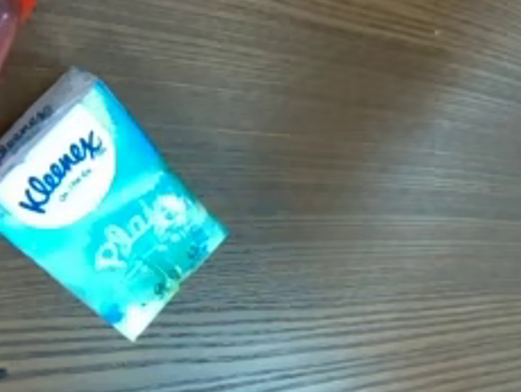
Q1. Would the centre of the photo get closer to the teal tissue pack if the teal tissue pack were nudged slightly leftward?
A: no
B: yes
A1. A

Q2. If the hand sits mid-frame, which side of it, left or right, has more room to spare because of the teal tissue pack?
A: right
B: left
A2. A

